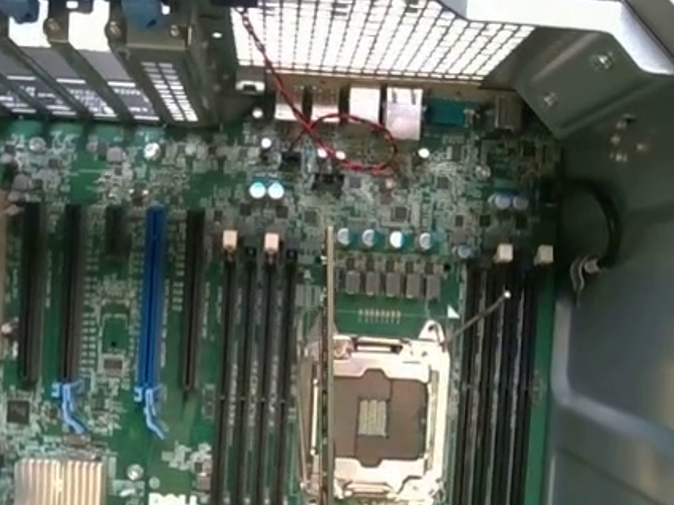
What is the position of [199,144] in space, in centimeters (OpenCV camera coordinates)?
(-7.1, -5.6, 32.3)

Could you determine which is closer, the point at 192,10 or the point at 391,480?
the point at 192,10

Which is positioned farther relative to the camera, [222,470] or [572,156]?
[572,156]

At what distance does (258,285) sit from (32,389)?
12.9cm

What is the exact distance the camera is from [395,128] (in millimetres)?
302

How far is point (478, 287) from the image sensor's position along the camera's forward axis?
12.97 inches

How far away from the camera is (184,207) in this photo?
1.050 feet

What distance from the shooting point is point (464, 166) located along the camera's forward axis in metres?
0.336

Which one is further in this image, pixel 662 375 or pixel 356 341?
pixel 356 341

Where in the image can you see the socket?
[376,418]

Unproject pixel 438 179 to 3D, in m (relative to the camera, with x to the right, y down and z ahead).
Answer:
(0.052, -0.037, 0.334)

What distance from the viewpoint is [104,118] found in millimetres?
313

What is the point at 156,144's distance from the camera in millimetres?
320

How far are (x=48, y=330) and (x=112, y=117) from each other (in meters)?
0.114

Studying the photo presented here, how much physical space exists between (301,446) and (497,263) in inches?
5.28

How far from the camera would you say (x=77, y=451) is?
307 millimetres

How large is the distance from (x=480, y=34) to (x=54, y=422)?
268mm

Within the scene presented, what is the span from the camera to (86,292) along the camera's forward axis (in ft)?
1.026

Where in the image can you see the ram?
(330, 354)
